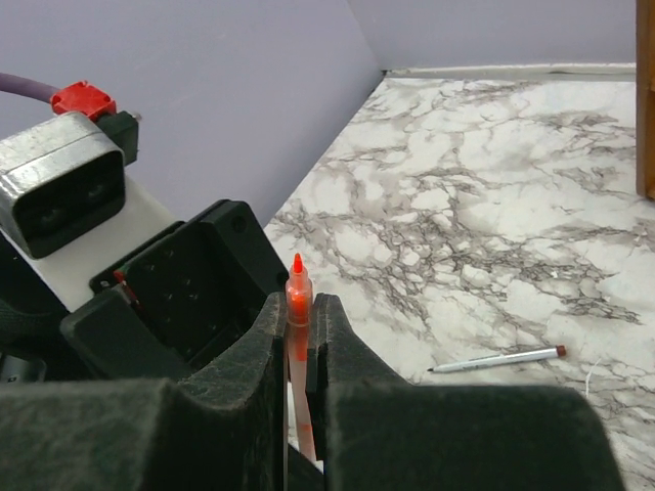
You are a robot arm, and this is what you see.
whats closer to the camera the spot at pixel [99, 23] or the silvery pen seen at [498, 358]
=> silvery pen seen at [498, 358]
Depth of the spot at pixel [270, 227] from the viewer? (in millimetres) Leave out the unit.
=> 762
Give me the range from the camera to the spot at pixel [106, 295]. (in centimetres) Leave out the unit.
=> 16.1
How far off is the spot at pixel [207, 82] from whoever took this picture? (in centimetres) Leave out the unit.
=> 68.2
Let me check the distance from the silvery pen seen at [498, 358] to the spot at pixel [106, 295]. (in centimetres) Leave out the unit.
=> 38.9
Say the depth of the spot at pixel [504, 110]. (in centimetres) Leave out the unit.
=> 65.6
